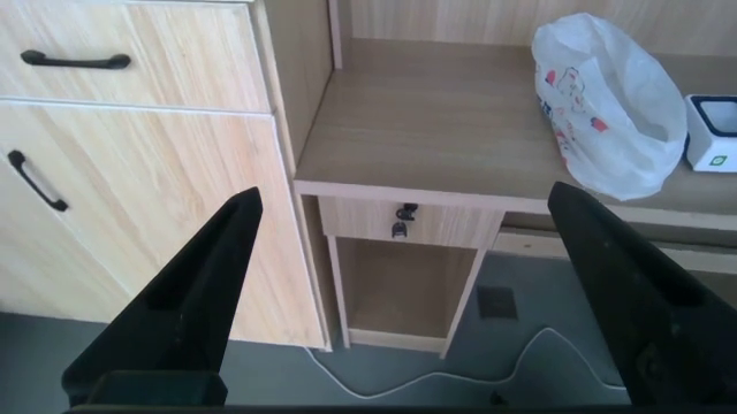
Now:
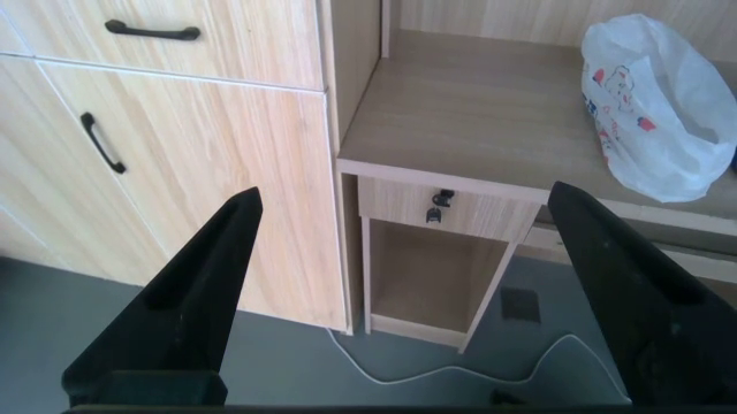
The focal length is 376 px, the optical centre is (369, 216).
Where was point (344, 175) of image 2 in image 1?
[304, 196]
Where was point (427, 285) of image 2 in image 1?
[403, 293]
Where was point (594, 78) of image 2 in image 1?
[547, 80]
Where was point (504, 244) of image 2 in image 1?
[474, 251]
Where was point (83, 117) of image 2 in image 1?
[11, 155]
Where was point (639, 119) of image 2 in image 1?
[592, 119]
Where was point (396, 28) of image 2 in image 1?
[348, 37]
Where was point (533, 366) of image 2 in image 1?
[514, 363]
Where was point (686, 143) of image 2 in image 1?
[639, 142]
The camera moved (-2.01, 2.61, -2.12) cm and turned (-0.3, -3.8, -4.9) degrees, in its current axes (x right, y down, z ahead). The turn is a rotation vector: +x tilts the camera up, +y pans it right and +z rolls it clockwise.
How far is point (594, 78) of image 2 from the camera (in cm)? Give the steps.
In image 1: (547, 80)
Lens distortion: small
With the camera's turn undone = (547, 80) rotated by (0.3, 3.8, 4.9) degrees = (591, 90)
Shift in y = 90 - 78 = 12 px
Pixels from centre = 90 - 216 = -126 px
Depth = (focal length · move down - pixels from centre · move ahead) / shift = (376 · 2.61 - (-126) · (-2.12)) / 12 = (981.36 - 267.12) / 12 = 714.24 / 12 = 59.5 cm
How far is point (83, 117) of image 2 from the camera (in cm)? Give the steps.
In image 1: (11, 155)
Lens distortion: too large to triangulate
Depth by eye ≈ 63.7 cm
